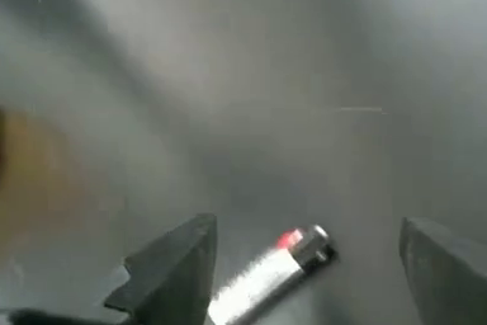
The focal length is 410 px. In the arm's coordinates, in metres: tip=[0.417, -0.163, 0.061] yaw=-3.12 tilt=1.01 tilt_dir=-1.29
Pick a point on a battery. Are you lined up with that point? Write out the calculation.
Battery: at (302, 253)
Going straight down, the gripper lands at: (354, 291)
Error right in the picture: about -0.015 m
Error up in the picture: about 0.012 m
Picture right, in the arm's axes = (cos(yaw), sin(yaw)) = (cos(-3.12), sin(-3.12)) = (-1.000, -0.022)
Picture up, in the arm's axes = (-sin(yaw), cos(yaw)) = (0.022, -1.000)
Move = error right * picture right + error up * picture up = -0.015 * (-1.000, -0.022) + 0.012 * (0.022, -1.000) = (0.015, -0.012) m
Target = tip + move = (0.417, -0.163) + (0.015, -0.012) = (0.432, -0.175) m
Length of the move = sqrt(0.015^2 + (-0.012)^2) = 0.019 m
Lined up (within 0.02 m)? 0.019 < 0.02, so yes
